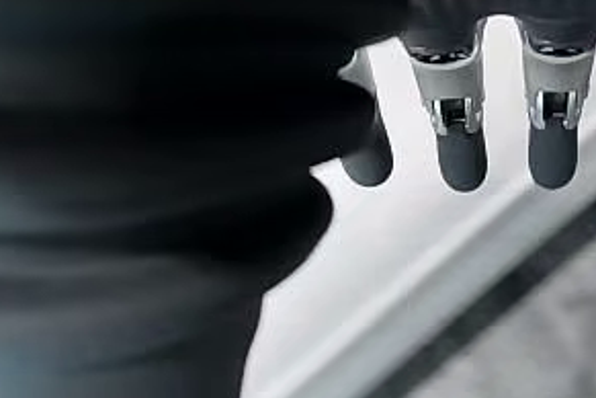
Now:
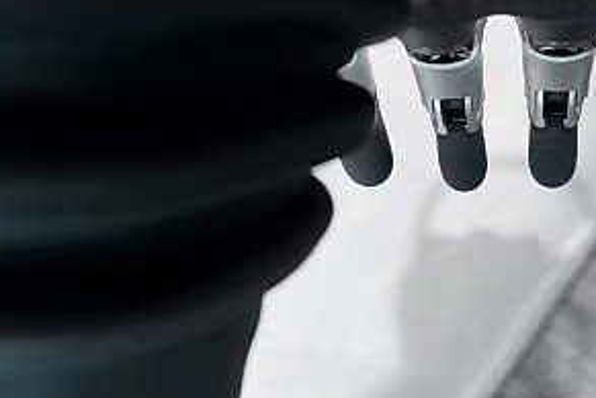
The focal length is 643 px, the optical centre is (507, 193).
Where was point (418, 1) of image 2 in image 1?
on the gripper
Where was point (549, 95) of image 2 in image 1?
on the gripper
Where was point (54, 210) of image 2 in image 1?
on the gripper
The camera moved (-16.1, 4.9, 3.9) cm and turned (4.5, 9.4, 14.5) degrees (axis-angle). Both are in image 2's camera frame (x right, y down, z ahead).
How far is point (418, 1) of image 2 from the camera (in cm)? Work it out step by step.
Match in image 1: it moves with the camera, so can't triangulate
Depth ≈ 7.5 cm
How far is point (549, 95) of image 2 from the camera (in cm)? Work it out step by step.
Match in image 1: it moves with the camera, so can't triangulate
Depth ≈ 15.0 cm
